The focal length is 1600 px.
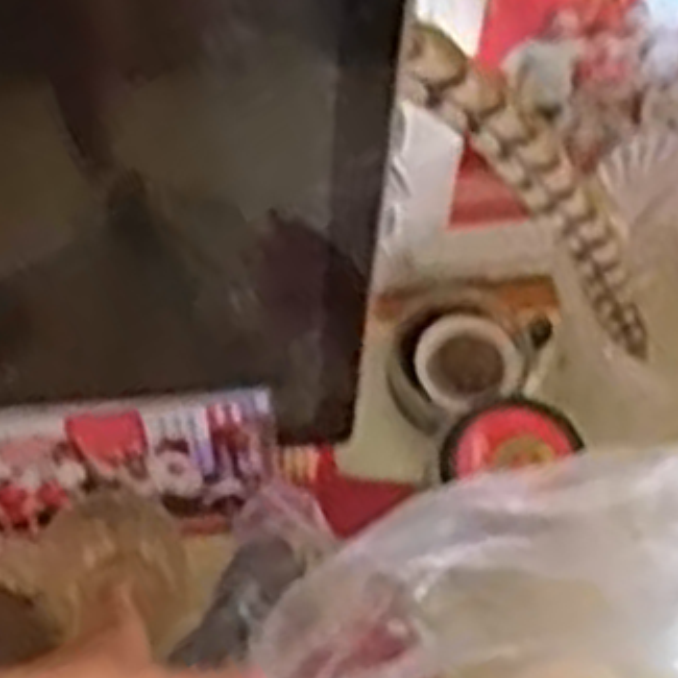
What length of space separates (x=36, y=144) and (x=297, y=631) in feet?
1.105

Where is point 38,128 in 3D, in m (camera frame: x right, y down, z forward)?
(-0.168, -0.117, 0.893)

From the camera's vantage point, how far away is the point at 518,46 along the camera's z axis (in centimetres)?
76.6

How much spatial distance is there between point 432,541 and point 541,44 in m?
0.243

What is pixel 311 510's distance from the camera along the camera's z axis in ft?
2.791

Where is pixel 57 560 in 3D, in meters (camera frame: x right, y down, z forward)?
(-0.147, 0.116, 0.828)

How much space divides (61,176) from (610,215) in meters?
0.335

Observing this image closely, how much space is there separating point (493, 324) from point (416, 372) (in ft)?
0.163

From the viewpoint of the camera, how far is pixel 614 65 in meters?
0.786

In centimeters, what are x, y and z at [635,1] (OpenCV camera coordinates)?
(13.4, -15.3, 74.6)

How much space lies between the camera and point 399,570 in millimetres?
696

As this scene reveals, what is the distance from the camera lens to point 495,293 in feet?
3.004

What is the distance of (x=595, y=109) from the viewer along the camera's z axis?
81.8cm

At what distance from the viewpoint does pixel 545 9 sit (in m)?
0.742

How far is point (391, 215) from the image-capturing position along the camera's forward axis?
0.851m

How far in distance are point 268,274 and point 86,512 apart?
0.185 m

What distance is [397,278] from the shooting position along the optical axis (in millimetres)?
909
